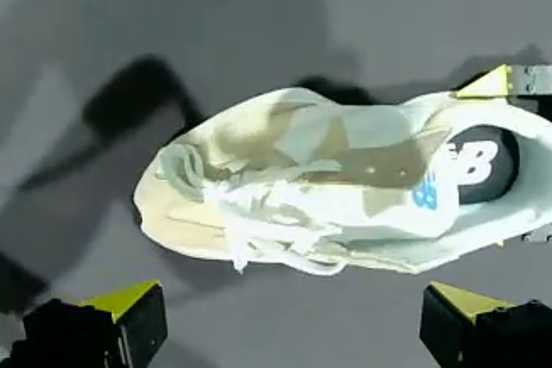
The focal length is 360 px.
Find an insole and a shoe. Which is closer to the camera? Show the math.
Insole: at (485, 151), depth ≈ 22.1 cm
Shoe: at (297, 178), depth ≈ 17.9 cm
Compare the depths: 17.9 < 22.1
Answer: shoe
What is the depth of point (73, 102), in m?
0.27
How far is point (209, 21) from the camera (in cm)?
25.1
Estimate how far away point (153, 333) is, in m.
0.09
